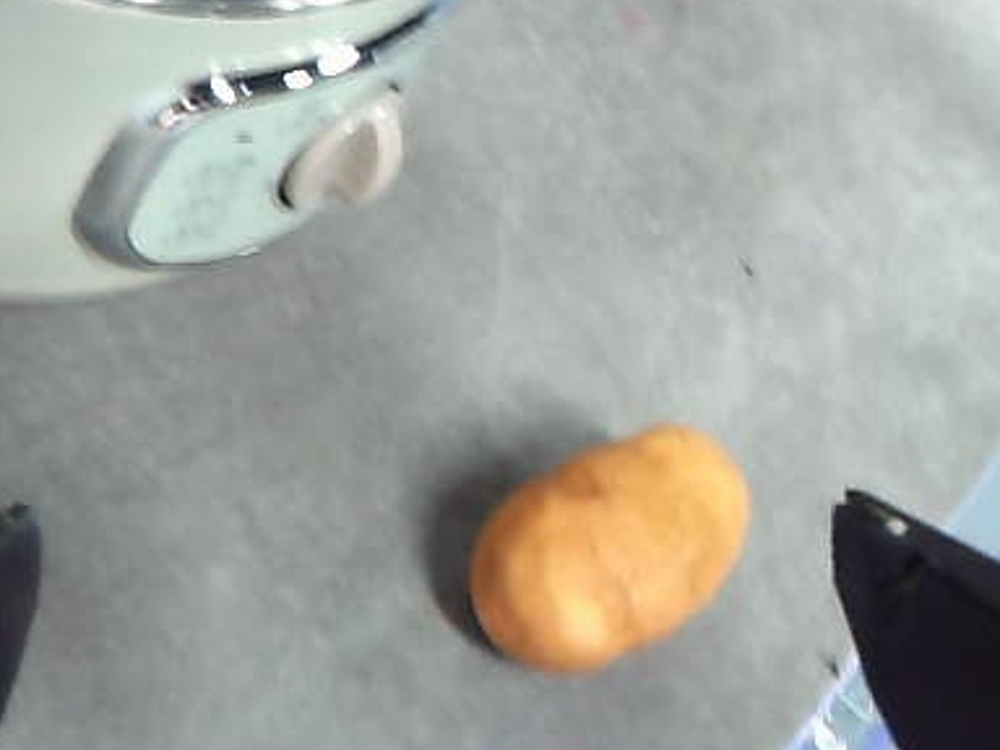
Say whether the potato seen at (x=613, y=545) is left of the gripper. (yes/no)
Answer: No.
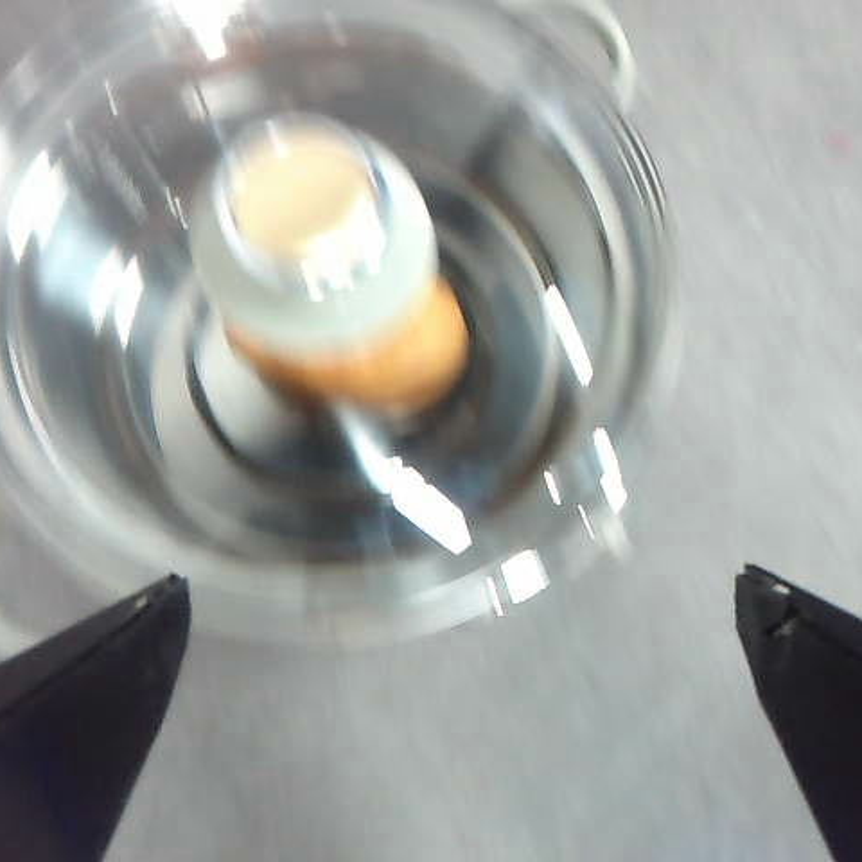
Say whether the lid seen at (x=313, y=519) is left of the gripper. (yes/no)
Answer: Yes.
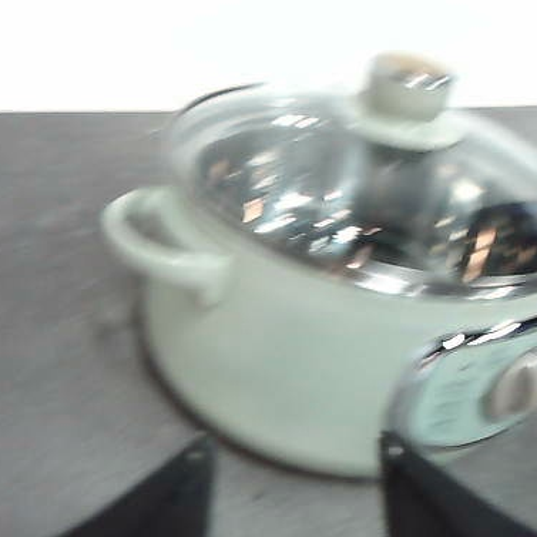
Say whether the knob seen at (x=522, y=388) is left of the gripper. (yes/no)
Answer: No.
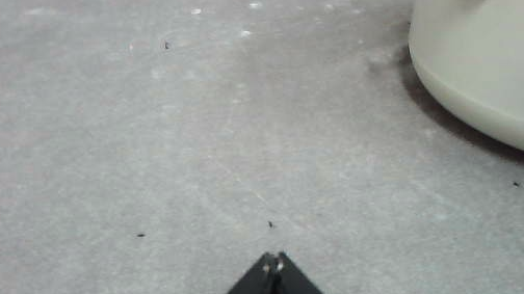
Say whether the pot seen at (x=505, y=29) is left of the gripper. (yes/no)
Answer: No.
